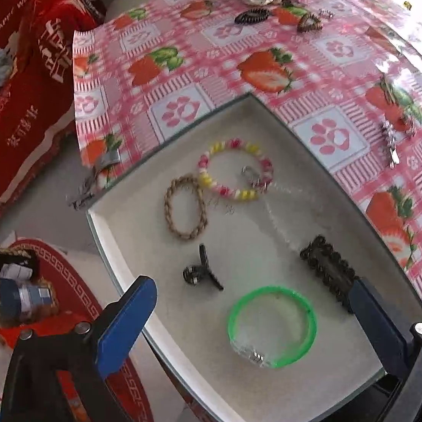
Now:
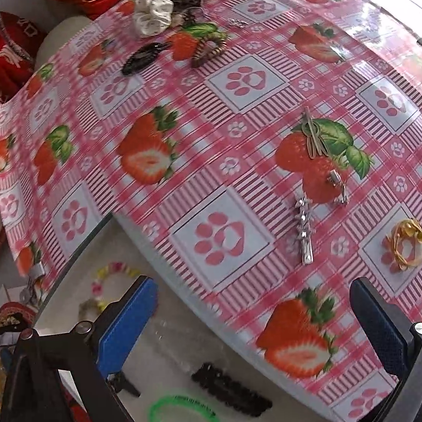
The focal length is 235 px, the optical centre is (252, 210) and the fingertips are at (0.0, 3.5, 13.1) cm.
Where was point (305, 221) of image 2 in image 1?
[391, 136]
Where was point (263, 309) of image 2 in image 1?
[364, 195]
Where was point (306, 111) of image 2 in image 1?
[383, 77]
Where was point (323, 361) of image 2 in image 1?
[406, 256]
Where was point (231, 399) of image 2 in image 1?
[337, 284]
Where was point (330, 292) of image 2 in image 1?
[409, 193]
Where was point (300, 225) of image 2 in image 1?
[388, 137]
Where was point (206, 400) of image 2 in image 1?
[305, 291]
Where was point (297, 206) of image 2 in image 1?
[384, 127]
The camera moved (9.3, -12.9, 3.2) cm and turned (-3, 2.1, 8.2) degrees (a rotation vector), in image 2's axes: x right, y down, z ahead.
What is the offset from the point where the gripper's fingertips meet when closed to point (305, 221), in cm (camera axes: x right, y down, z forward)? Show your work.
In image 1: (391, 136)
Lens distortion: too large to triangulate
Depth ≈ 19.9 cm
Right of the camera = (x − centre x) × depth ÷ focal length = (305 − 252) × 19.9 ÷ 235 = 4.5 cm
Down from the camera = (y − centre y) × depth ÷ focal length = (221 − 210) × 19.9 ÷ 235 = 0.9 cm
Offset = (right, down, depth) − fingertips = (4.5, 0.9, 19.9) − (0.0, 3.5, 13.1) = (4.5, -2.6, 6.8) cm
Between the fingers? no
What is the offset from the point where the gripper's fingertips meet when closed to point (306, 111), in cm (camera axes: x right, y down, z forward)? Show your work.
In image 1: (383, 77)
Lens distortion: too large to triangulate
Depth ≈ 21.7 cm
Right of the camera ≈ 5.4 cm
Down from the camera ≈ -10.0 cm
Offset = (right, down, depth) − fingertips = (5.4, -10.0, 21.7) − (0.0, 3.5, 13.1) = (5.4, -13.5, 8.6) cm
Between the fingers? no
